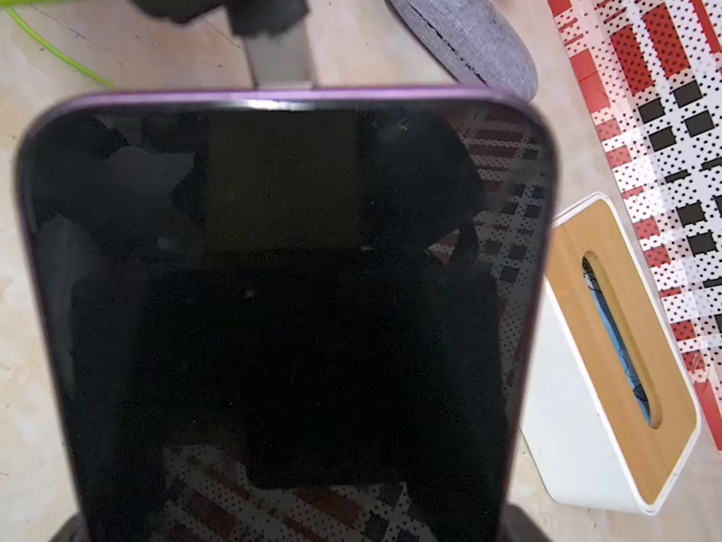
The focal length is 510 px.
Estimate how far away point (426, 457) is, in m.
0.083
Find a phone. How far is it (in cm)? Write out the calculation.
Location: (286, 253)
Opposite edges: (59, 407), (519, 407)
Apparent size = 519 - 59 = 460 px
Real size ≈ 7.3 cm
Distance = focal length · real size / apparent size = 510 · 7.3 / 460 = 8.1 cm
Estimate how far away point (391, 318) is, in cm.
7.8
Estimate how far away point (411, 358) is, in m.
0.079
